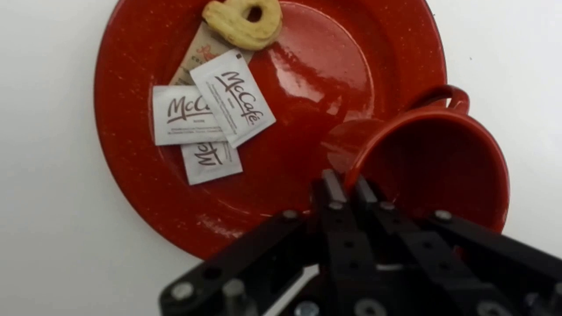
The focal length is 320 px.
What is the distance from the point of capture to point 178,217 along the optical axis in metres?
0.25

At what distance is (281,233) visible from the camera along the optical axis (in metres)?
0.11

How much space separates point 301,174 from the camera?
0.27 m

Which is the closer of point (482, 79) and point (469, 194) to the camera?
point (469, 194)

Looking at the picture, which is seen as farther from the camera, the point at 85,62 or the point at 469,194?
the point at 85,62

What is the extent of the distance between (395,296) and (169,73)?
0.686 feet

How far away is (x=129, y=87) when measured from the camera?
0.721 ft

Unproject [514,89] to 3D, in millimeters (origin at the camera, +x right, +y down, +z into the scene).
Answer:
(214, -64, 297)

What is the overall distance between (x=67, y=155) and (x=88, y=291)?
0.11 m

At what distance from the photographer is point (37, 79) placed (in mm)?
222

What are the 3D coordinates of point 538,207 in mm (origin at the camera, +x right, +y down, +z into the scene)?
(263, 49, 330)

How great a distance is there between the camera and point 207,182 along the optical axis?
0.852 feet

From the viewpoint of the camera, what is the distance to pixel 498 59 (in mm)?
287

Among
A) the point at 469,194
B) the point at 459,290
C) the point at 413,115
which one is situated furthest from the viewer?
the point at 469,194

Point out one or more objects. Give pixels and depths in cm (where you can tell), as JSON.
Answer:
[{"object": "mug", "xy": [438, 163], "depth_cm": 21.1}, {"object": "ring-shaped biscuit", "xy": [246, 26]}, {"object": "plate", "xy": [124, 87], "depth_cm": 21.8}]

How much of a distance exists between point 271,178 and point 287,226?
0.509 ft

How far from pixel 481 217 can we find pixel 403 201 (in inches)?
2.52

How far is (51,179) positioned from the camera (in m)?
0.24
